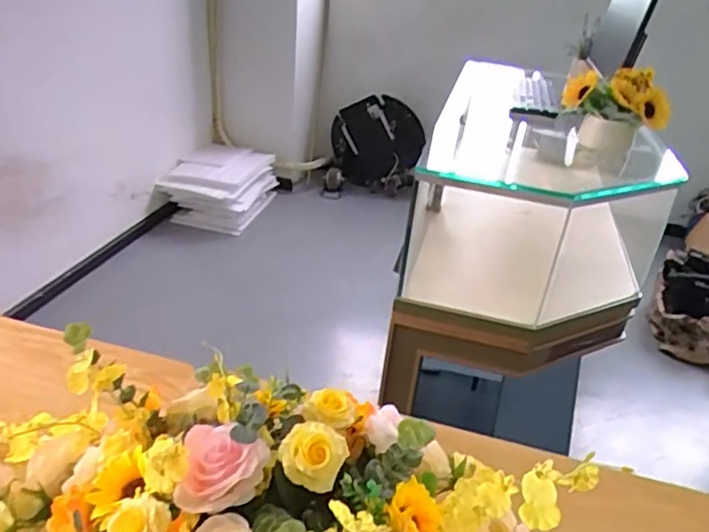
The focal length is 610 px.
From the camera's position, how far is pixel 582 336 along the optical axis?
53.56 inches

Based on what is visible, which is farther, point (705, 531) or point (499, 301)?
point (499, 301)

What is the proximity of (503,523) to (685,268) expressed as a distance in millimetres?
2274

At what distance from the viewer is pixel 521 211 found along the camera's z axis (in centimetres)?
162.4

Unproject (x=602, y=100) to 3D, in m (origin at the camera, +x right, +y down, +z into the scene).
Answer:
(0.561, -0.375, 1.370)

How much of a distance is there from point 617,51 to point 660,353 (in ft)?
4.264

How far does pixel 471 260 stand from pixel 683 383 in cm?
149.0

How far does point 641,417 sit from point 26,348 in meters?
1.945

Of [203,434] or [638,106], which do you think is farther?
[638,106]

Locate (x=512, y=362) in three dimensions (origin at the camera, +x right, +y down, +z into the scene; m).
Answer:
(0.353, 0.215, 1.346)

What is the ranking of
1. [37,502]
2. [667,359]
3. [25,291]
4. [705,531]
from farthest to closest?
1. [667,359]
2. [25,291]
3. [705,531]
4. [37,502]

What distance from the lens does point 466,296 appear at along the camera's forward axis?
1.674m

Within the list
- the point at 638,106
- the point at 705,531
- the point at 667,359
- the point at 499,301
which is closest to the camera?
the point at 705,531

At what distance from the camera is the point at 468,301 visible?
167.7 centimetres

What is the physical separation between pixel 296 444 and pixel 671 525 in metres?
0.557

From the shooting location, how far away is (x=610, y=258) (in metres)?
1.578

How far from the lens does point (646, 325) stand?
257.5 cm

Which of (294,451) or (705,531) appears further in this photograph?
(705,531)

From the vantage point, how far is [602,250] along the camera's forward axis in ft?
5.141

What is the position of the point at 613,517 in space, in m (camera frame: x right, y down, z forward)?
(0.349, 0.339, 0.817)

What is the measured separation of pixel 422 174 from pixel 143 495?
805 millimetres

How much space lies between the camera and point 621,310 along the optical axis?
1.427m

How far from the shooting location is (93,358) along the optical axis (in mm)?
643
